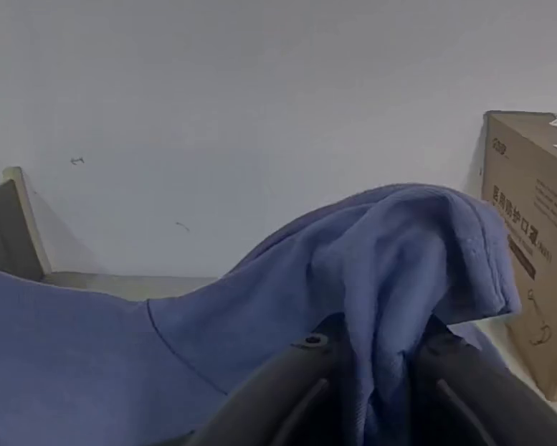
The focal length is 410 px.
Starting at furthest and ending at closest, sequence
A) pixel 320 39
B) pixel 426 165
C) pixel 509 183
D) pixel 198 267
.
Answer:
pixel 198 267 > pixel 426 165 > pixel 320 39 > pixel 509 183

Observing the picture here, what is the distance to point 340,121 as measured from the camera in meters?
1.06

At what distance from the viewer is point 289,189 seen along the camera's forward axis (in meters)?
1.17

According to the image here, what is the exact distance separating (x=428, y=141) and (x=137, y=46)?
86.5 centimetres

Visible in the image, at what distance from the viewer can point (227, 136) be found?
1126mm

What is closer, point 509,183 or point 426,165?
point 509,183

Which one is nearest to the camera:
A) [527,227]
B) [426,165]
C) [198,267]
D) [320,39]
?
[527,227]

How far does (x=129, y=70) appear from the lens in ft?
3.55

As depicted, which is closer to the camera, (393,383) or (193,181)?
(393,383)

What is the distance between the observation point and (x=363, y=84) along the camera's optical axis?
1.01 m

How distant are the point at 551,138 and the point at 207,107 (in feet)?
2.93

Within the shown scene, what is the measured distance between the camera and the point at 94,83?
1115 mm

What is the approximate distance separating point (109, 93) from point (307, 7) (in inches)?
24.79

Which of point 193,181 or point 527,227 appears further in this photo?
point 193,181

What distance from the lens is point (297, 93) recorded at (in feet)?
3.43

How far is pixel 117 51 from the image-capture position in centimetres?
106.4

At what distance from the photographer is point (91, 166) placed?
4.047 ft

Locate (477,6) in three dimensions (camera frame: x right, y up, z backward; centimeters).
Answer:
(50.3, 55.9, -86.3)

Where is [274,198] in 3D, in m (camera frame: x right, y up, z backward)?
(-0.011, 0.070, -1.187)

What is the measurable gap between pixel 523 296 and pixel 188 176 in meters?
0.96

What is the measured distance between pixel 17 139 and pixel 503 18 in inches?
62.01

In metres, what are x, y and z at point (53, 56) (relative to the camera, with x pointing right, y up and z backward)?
(-0.726, 0.466, -1.097)

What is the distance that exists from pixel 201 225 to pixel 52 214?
0.57m
